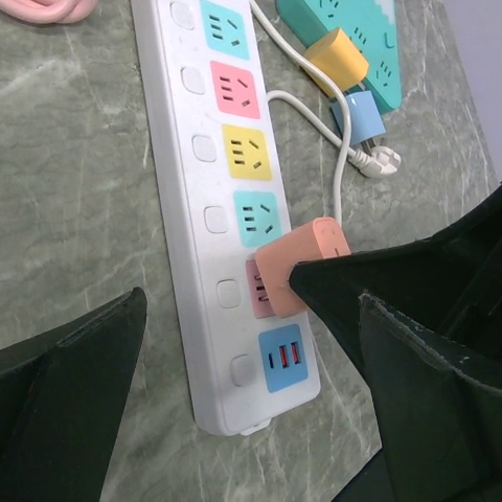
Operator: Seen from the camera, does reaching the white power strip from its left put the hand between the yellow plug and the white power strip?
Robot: no
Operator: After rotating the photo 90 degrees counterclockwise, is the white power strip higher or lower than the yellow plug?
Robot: lower
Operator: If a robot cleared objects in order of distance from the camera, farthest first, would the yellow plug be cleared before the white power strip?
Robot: yes
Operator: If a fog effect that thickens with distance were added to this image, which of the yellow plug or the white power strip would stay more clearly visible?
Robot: the white power strip
